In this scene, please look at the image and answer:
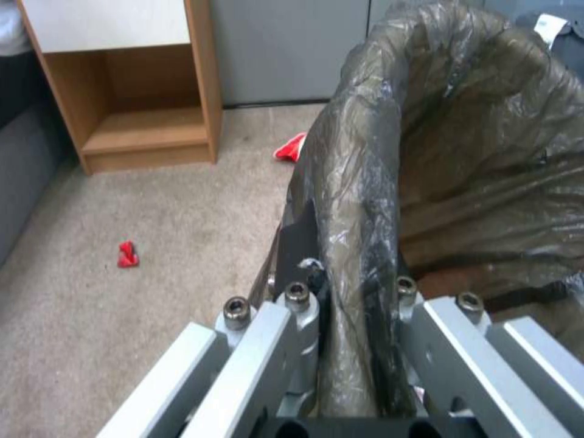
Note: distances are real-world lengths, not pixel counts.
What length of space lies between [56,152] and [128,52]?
0.34 m

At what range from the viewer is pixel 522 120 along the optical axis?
0.617 feet

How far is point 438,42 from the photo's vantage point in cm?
14.4

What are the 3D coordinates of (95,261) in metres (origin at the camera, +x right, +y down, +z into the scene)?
(-0.445, 0.067, 0.668)

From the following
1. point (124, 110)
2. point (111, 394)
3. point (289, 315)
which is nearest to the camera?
point (289, 315)

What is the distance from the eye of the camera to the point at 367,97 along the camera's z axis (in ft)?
0.41

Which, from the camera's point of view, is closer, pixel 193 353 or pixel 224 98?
pixel 193 353

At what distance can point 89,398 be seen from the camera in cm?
48.1

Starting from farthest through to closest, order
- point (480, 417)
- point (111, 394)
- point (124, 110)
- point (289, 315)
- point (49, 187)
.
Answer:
point (124, 110) > point (49, 187) > point (111, 394) > point (289, 315) > point (480, 417)

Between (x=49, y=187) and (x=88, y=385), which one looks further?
(x=49, y=187)

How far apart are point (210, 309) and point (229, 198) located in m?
0.29

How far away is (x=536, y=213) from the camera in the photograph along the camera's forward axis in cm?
21.7

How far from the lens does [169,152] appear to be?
2.937 ft

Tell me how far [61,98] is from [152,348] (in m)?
0.60

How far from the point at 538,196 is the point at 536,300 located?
63mm

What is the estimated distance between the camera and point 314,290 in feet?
0.35

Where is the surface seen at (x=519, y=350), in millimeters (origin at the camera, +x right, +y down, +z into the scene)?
(60, 25, 79)

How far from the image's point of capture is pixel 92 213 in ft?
2.55

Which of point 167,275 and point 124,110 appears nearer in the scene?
point 167,275

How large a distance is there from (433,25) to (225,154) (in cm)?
86.3

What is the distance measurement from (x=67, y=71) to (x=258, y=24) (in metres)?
0.58

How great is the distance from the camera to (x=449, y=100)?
0.586ft

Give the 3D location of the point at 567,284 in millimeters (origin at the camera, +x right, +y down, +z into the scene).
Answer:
(203, 34, 220)
